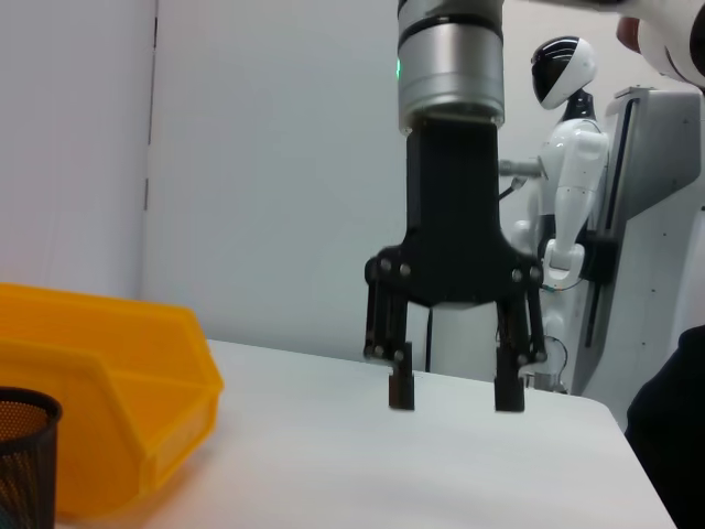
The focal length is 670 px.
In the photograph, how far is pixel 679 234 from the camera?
193.5cm

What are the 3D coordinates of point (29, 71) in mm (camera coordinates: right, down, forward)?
(-298, -185, 640)

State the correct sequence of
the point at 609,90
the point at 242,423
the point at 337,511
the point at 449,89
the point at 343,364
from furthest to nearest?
the point at 609,90 > the point at 343,364 > the point at 242,423 > the point at 337,511 > the point at 449,89

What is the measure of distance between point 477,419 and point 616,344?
147.7 cm

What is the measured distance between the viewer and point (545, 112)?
2.521 metres

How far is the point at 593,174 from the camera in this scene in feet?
6.162

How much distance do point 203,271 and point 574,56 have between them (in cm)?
154.7

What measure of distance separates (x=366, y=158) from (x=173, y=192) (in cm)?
27.0

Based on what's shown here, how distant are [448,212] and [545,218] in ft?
5.826

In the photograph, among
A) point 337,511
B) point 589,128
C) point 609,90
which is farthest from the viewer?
point 609,90

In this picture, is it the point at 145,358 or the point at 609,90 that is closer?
the point at 145,358

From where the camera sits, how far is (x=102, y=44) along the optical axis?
2.513ft

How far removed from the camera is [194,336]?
547mm

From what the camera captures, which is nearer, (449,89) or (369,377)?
(449,89)

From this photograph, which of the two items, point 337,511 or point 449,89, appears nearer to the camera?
point 449,89

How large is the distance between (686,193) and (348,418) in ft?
5.288

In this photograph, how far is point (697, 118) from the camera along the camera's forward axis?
1874mm

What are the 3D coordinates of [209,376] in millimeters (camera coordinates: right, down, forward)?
(-110, 89, 548)

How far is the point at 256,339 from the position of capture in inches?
36.21

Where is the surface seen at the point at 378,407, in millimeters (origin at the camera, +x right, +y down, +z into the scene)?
(35, 148, 709)

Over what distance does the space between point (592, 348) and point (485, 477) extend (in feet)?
5.286

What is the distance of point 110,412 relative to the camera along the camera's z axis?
42.3cm

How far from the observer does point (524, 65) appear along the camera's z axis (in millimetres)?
2525
